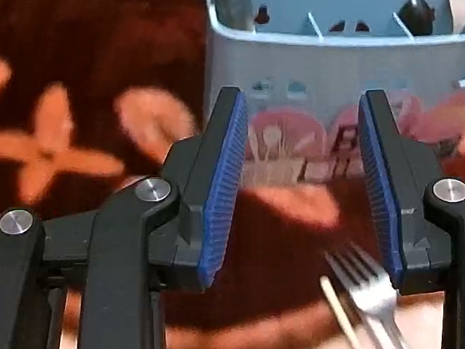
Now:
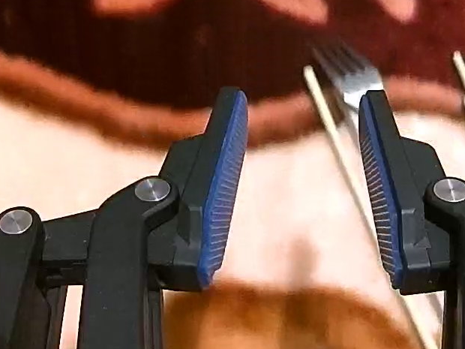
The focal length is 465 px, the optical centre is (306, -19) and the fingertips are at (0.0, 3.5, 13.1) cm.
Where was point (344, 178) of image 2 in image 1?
out of view
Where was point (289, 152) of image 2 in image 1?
out of view
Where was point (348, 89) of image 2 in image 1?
[363, 302]
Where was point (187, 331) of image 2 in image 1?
out of view
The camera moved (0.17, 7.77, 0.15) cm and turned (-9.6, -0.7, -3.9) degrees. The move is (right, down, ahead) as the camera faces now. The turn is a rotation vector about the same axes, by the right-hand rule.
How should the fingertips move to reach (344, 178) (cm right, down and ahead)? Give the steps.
In image 1: out of view, so can't triangulate
Depth ≈ 19.7 cm
Right of the camera ≈ 1.7 cm
Down from the camera ≈ 8.9 cm
From the fingertips = (right, down, depth) − fingertips = (1.7, 8.9, 19.7) − (0.0, 3.5, 13.1) = (1.7, 5.4, 6.6) cm
Between the fingers? no
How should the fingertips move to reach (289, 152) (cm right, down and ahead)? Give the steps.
In image 1: out of view, so can't triangulate
Depth ≈ 20.2 cm
Right of the camera ≈ -0.8 cm
Down from the camera ≈ 7.8 cm
From the fingertips = (right, down, depth) − fingertips = (-0.8, 7.8, 20.2) − (0.0, 3.5, 13.1) = (-0.8, 4.3, 7.1) cm
Between the fingers? no
